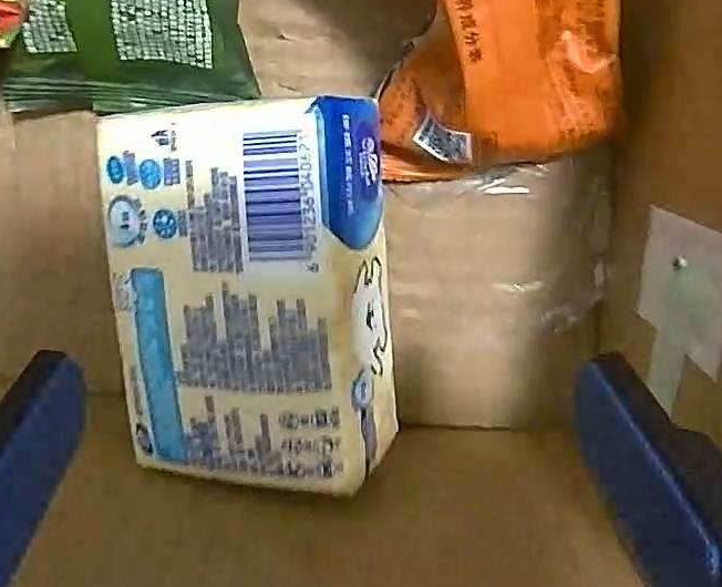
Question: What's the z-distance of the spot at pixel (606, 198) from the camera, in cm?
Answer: 19.2cm

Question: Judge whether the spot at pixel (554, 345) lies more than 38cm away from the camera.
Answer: No

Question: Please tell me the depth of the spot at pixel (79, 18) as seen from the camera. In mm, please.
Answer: 158mm

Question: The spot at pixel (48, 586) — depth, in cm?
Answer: 12.9cm

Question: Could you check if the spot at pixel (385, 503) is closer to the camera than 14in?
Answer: Yes

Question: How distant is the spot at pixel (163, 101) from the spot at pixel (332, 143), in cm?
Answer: 6.8cm

